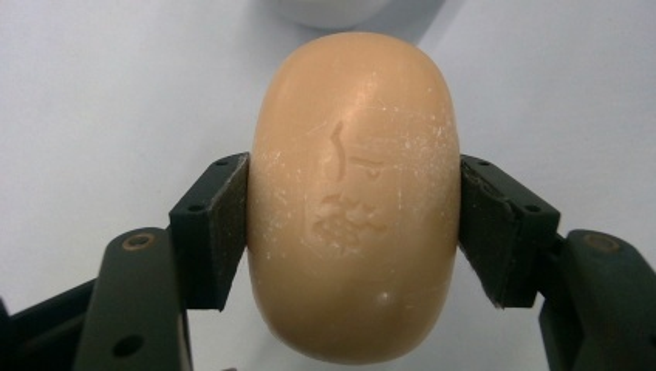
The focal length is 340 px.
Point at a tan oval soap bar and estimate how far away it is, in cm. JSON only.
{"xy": [353, 178], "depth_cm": 7.9}
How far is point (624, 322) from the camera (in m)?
0.05
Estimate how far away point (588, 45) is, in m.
0.15
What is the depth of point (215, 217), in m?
0.07
